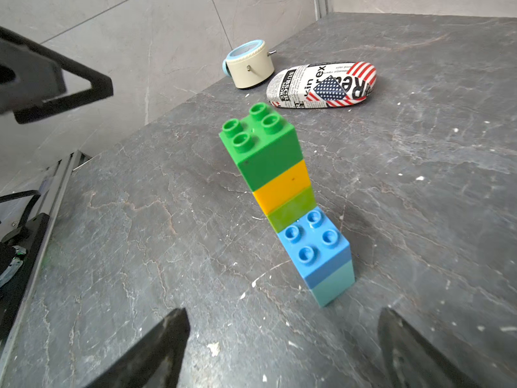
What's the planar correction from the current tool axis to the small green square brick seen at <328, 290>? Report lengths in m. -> right: 0.027, then down: 0.026
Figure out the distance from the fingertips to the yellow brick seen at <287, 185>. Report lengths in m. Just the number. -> 0.059
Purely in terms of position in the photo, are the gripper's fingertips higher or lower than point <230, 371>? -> higher
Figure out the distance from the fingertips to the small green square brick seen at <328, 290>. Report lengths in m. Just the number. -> 0.053
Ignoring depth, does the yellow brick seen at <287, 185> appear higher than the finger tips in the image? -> yes
